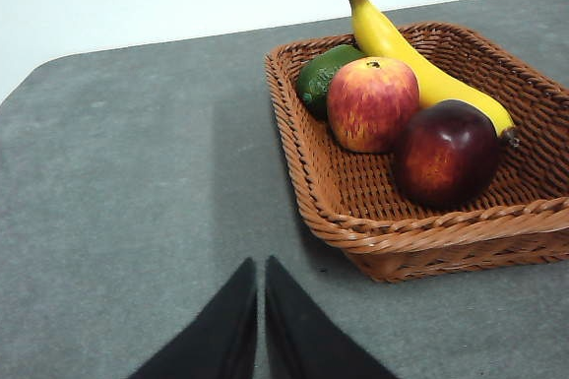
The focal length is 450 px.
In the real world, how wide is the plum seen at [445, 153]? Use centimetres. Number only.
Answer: 6
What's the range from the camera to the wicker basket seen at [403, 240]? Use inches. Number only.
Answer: 8
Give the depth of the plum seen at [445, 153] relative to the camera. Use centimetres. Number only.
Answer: 26
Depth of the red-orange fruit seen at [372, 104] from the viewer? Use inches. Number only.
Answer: 13
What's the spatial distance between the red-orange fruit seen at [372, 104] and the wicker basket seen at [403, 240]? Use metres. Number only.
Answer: 0.14
